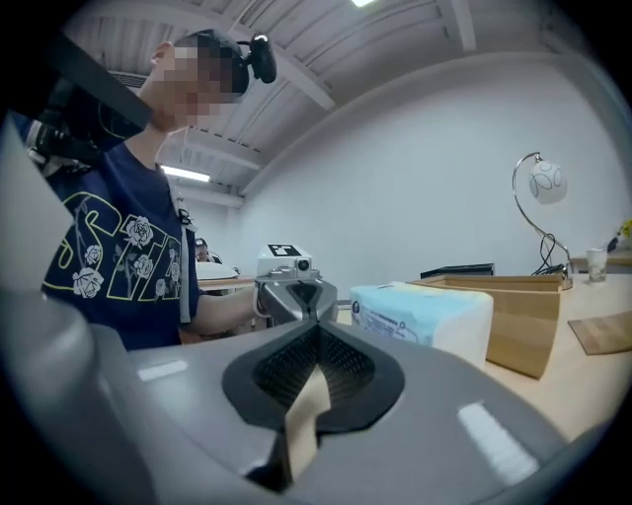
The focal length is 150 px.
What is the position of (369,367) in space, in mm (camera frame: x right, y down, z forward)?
(27, 61, 62)

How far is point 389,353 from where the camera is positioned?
62 mm

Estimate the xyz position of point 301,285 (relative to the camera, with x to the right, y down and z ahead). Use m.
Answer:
(-0.021, 0.053, 0.204)

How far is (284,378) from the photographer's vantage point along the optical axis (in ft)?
0.23

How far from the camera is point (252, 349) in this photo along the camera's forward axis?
6.4cm

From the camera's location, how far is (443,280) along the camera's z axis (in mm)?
270

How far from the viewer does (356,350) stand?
0.227ft

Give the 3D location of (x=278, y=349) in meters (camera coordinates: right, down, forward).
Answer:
(-0.020, 0.053, 0.067)

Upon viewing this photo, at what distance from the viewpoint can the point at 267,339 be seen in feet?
0.24

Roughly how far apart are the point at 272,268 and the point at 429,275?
0.51 metres

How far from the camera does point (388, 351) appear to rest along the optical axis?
0.06m

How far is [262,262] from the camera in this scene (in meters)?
0.22

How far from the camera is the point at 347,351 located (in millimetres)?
75

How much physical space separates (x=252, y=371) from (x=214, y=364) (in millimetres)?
17
